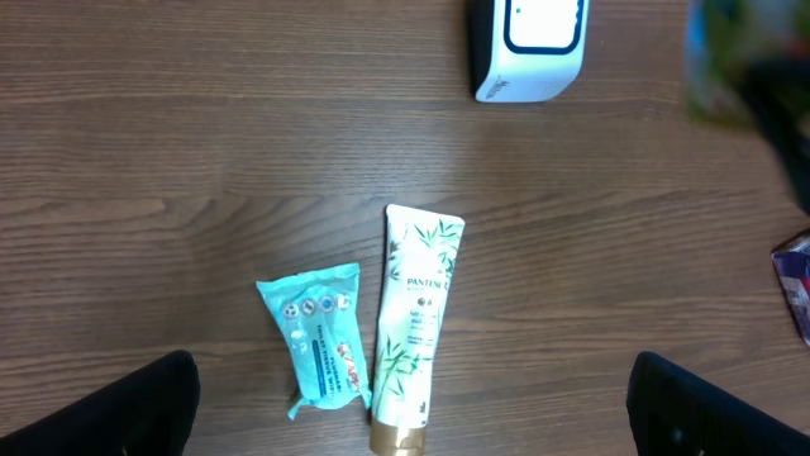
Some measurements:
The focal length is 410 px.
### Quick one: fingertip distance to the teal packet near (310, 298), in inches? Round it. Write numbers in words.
Eleven inches

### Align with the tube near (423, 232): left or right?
Right

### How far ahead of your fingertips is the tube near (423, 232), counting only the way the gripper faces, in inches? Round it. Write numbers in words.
Ten inches

